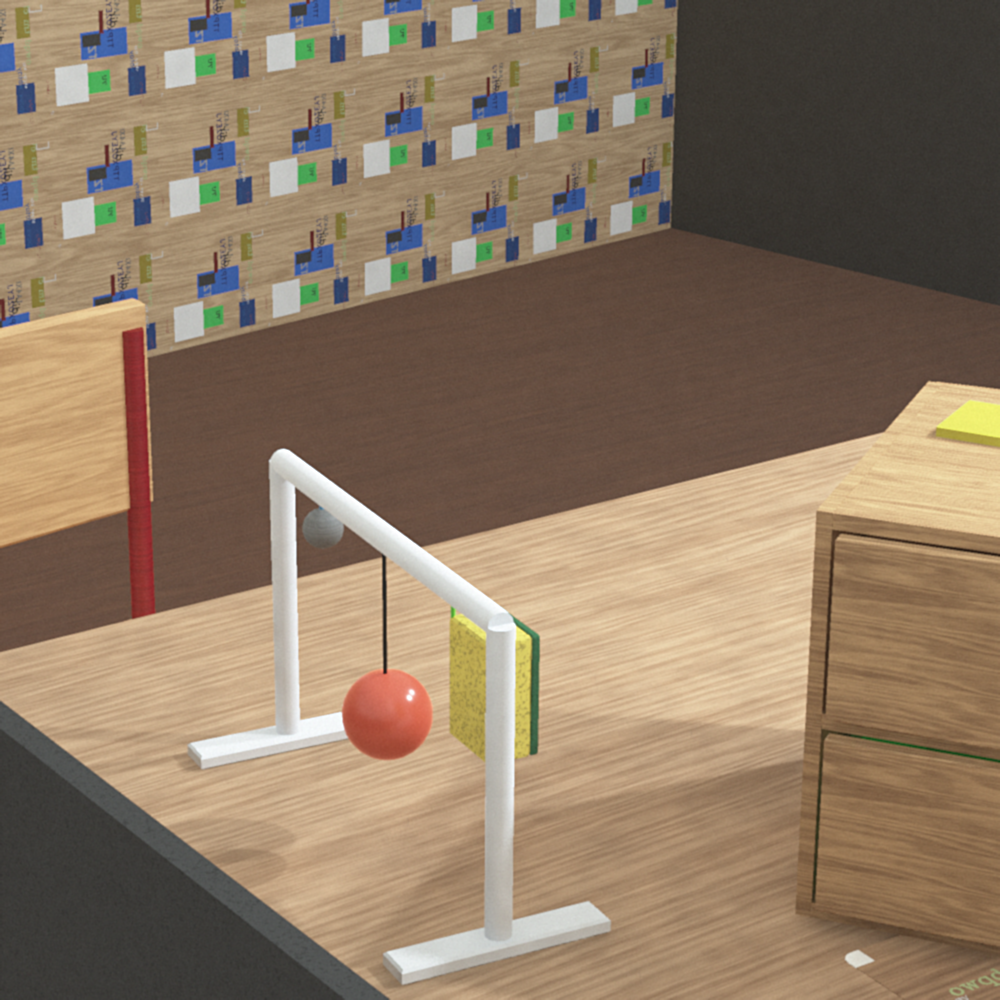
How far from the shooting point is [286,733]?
2.062m

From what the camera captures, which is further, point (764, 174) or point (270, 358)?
point (764, 174)

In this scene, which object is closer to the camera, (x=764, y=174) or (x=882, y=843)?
(x=882, y=843)

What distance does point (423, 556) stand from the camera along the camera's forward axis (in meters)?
1.779

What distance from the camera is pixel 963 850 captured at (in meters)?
1.740

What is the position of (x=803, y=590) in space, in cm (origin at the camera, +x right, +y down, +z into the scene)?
(28.1, 8.4, 239.4)

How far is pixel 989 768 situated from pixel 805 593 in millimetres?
681

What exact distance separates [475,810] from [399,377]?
11.855 feet

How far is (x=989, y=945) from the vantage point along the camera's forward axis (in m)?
1.768

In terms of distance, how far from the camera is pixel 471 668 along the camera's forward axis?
173.6cm

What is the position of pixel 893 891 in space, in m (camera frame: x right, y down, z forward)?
(0.270, 0.268, 1.770)

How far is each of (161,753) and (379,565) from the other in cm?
44.1

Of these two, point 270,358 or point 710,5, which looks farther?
point 710,5

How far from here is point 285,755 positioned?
2.056 metres

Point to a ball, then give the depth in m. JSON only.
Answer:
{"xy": [322, 529], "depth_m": 1.924}

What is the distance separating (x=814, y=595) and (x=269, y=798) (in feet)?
1.607

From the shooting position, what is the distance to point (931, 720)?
1719mm

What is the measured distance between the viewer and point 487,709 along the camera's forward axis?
1.704m
